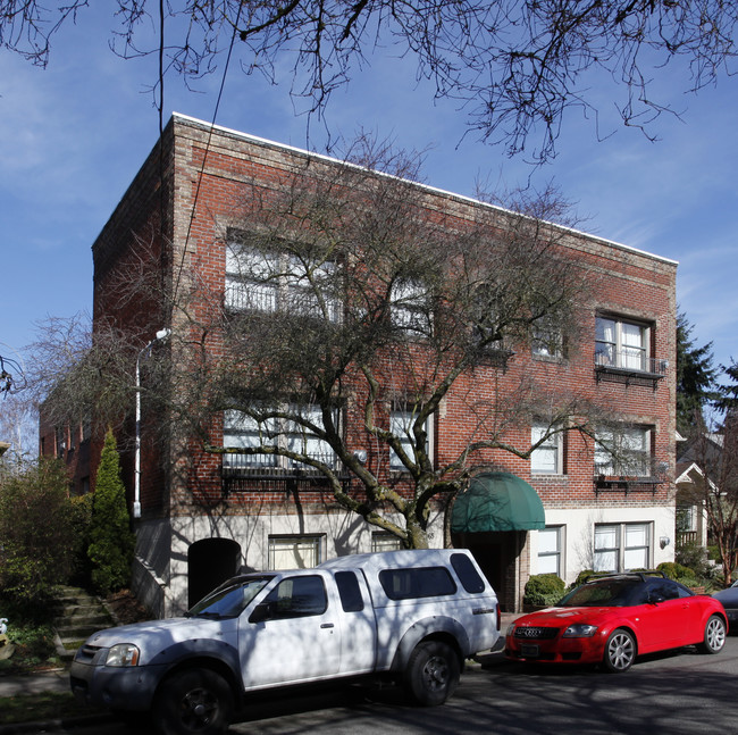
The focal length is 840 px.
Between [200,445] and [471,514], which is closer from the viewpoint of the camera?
[200,445]

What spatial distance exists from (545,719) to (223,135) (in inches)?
479

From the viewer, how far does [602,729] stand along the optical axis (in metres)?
8.53

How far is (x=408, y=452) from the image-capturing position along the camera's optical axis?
18.8 metres

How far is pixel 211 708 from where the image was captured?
8.77 meters

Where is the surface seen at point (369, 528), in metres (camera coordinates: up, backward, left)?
(-3.38, -17.62, -0.01)

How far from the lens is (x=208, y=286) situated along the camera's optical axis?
1537 cm

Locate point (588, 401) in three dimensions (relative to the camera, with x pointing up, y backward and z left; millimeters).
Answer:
(-689, -17016, -4441)

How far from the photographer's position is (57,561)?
50.2ft

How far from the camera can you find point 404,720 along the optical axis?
9.42m

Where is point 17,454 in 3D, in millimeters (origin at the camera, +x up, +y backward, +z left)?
(-1842, -17734, 7404)

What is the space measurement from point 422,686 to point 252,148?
11.0m

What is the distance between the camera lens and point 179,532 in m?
15.2

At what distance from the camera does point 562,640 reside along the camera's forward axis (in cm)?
1241

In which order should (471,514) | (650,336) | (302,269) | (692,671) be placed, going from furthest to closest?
(650,336) → (471,514) → (302,269) → (692,671)

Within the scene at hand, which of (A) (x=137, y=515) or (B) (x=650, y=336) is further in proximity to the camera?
(B) (x=650, y=336)

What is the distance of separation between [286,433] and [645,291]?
14293 mm

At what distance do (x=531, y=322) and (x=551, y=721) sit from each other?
280 inches

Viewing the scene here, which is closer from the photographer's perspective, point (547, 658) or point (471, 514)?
point (547, 658)

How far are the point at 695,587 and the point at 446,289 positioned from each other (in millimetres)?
13564

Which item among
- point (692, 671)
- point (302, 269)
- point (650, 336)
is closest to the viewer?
point (692, 671)

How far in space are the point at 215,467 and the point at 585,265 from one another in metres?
11.3

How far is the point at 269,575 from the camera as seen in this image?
1012 cm
